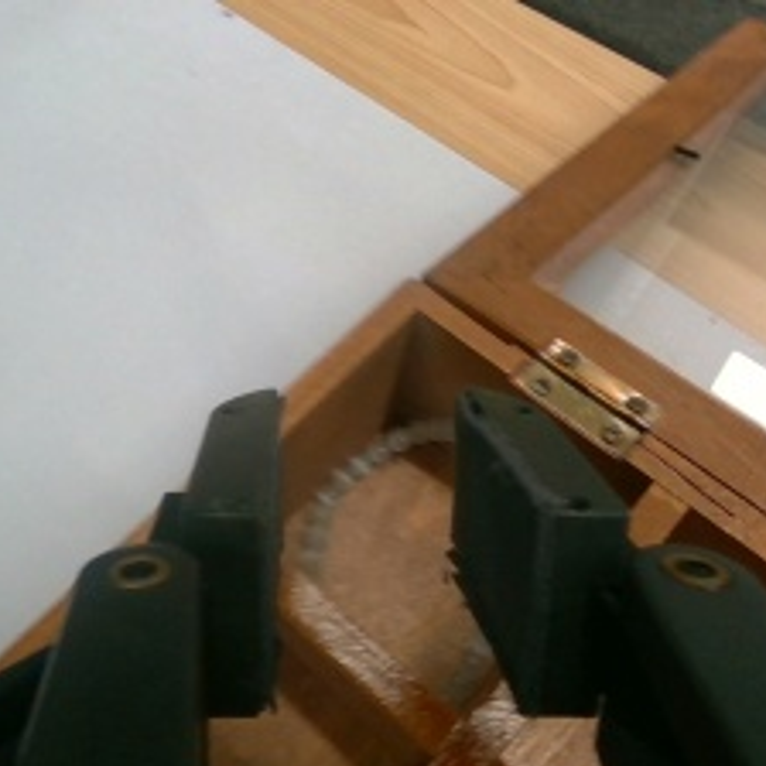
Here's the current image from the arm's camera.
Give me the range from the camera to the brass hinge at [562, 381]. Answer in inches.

About 5.7 in

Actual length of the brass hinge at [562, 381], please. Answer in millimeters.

About 25 mm

